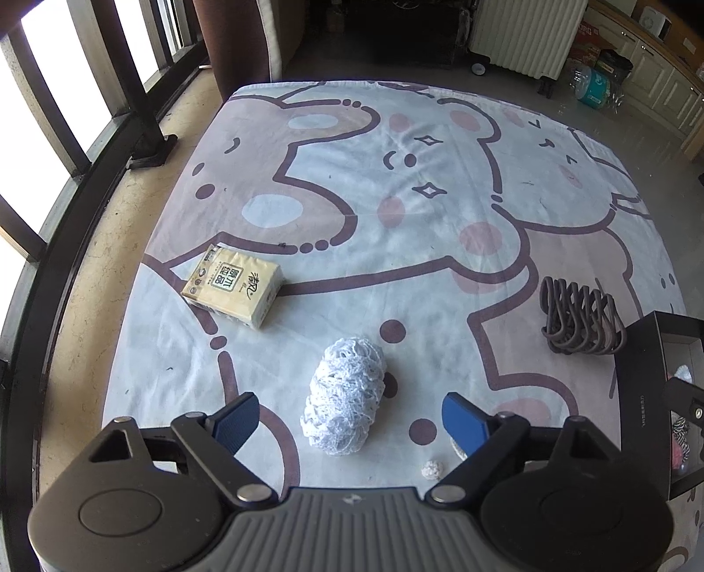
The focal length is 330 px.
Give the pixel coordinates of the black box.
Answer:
(637, 396)

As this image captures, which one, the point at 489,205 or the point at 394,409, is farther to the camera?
the point at 489,205

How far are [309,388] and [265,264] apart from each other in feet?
0.358

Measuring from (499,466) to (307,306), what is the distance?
0.224 meters

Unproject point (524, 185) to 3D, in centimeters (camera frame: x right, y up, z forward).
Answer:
(21.8, 17.1, 34.7)

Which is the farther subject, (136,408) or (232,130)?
(232,130)

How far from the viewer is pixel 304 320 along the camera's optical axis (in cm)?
27.0

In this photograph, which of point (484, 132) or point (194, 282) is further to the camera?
point (484, 132)

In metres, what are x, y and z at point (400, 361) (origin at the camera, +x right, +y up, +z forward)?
(0.039, -0.031, 0.258)

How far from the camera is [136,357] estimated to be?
0.853 feet

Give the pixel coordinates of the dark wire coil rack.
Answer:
(580, 321)

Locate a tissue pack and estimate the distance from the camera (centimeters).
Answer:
(232,286), 25.4 centimeters

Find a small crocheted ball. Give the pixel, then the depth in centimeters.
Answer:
(430, 469), 21.6 centimeters

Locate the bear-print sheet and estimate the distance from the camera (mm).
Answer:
(440, 229), 310 mm

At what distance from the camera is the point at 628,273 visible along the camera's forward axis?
12.11 inches

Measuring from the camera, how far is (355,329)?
268mm

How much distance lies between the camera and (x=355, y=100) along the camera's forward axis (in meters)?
0.400

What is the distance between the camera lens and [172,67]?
0.400 metres

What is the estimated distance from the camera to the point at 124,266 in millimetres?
357

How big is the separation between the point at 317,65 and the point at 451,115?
25.78 inches

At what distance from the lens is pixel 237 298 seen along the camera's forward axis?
0.251 m

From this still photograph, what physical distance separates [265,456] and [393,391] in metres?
0.110
